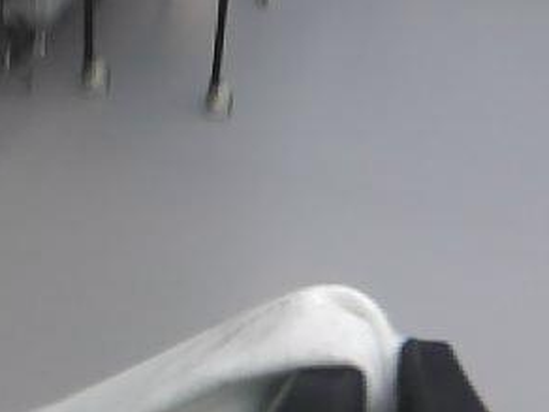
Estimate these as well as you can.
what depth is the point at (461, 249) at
2.07 meters
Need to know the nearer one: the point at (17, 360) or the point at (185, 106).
the point at (17, 360)
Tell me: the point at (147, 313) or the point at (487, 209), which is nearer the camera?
the point at (147, 313)
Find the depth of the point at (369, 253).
2.03 meters
